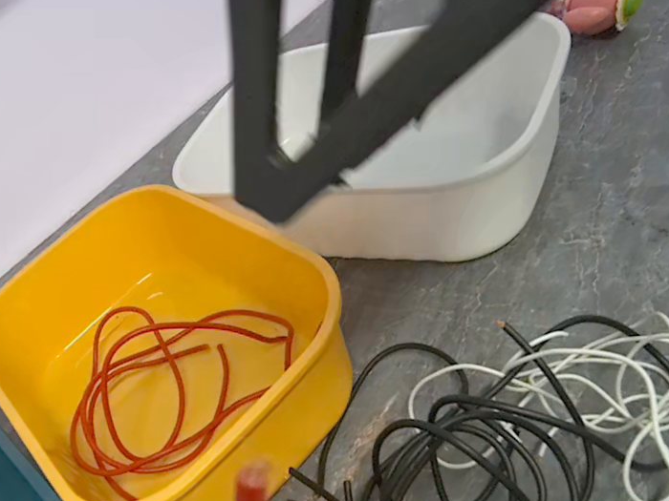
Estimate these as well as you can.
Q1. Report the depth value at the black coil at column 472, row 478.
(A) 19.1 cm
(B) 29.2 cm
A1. B

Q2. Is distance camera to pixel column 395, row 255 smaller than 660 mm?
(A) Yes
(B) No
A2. A

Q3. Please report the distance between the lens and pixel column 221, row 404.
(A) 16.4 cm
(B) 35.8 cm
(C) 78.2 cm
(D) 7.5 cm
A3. B

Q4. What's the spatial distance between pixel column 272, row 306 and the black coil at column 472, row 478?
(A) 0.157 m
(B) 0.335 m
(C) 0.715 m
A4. A

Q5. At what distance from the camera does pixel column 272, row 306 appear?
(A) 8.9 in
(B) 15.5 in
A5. B

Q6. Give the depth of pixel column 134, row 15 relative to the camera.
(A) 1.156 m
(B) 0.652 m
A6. B

